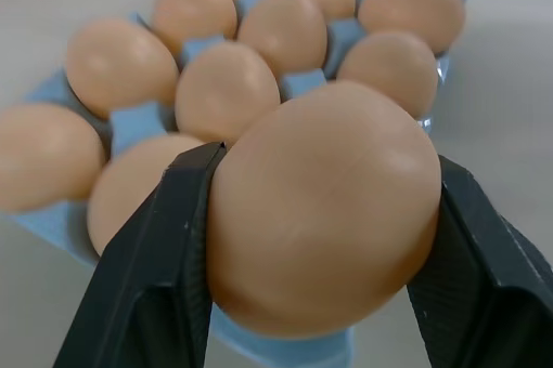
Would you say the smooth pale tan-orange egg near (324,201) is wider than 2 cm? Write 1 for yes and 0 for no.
1

